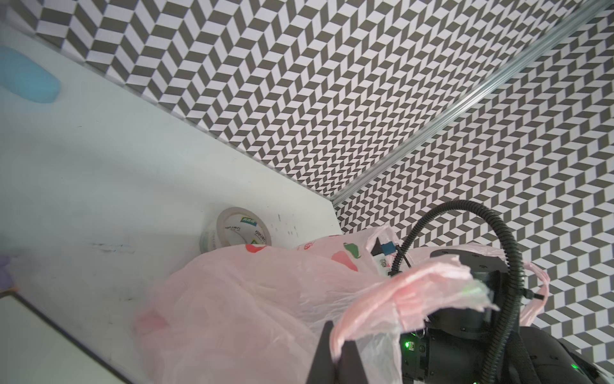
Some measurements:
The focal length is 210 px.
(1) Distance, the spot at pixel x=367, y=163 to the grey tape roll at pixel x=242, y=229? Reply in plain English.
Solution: Straight-line distance, the spot at pixel x=367, y=163 to the grey tape roll at pixel x=242, y=229: 52.7 centimeters.
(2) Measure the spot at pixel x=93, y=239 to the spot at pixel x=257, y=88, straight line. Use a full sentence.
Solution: In the real scene, the spot at pixel x=93, y=239 and the spot at pixel x=257, y=88 are separated by 37.5 centimeters, point to point.
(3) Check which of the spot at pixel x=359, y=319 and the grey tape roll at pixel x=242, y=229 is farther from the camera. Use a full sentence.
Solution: Comparing how far the spot at pixel x=359, y=319 and the grey tape roll at pixel x=242, y=229 are from the camera, the farther is the grey tape roll at pixel x=242, y=229.
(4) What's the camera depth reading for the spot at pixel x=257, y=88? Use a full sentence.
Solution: The depth of the spot at pixel x=257, y=88 is 46.7 centimeters.
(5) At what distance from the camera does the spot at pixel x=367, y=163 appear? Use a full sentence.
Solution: The range from the camera to the spot at pixel x=367, y=163 is 78.2 centimeters.
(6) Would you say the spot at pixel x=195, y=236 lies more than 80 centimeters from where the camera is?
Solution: no
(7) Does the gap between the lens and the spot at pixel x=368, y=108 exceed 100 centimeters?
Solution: no
